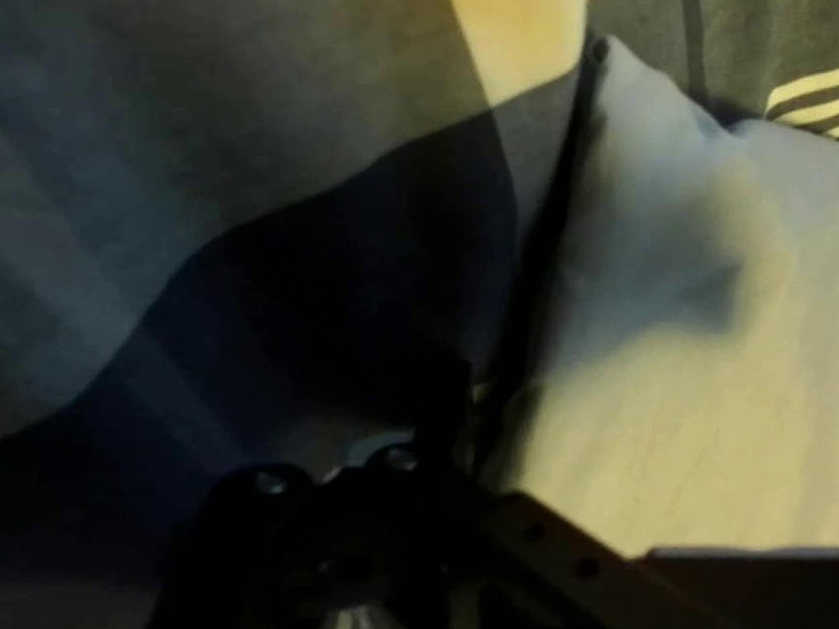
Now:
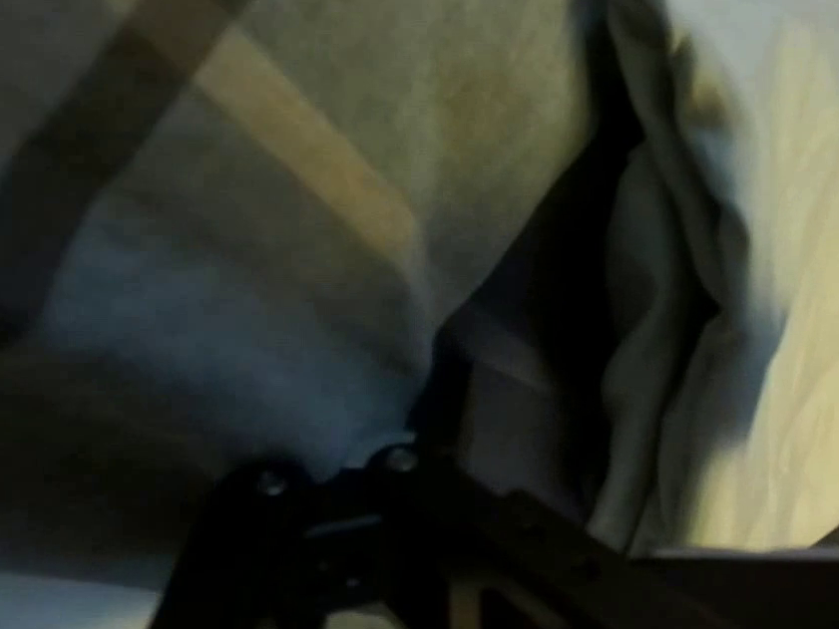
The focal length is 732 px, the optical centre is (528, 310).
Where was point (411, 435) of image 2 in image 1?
on the gripper
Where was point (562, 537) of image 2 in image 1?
on the gripper
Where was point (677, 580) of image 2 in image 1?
on the gripper
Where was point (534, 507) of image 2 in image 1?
on the gripper
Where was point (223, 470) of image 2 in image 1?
on the gripper
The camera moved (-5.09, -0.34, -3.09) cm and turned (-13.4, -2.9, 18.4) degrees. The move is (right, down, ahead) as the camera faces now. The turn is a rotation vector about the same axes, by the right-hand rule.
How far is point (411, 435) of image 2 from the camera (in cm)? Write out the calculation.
Match in image 1: it moves with the camera, so can't triangulate
Estimated depth ≈ 13.7 cm
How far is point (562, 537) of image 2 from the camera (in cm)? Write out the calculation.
Match in image 1: it moves with the camera, so can't triangulate
Estimated depth ≈ 8.9 cm
